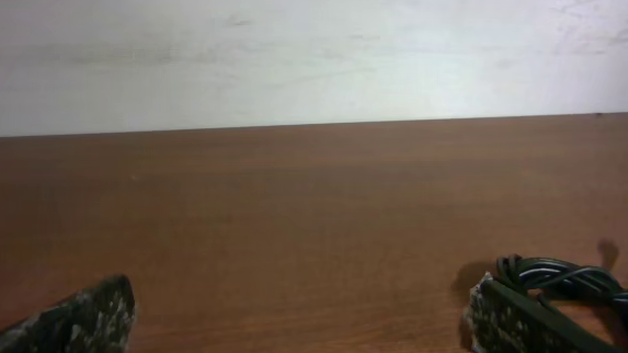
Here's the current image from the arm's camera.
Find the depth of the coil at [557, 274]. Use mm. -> 296 mm
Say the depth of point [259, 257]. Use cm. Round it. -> 35 cm
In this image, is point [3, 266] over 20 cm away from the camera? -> Yep
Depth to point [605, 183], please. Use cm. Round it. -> 46 cm
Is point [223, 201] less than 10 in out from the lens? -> Nope
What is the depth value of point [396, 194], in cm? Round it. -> 44 cm
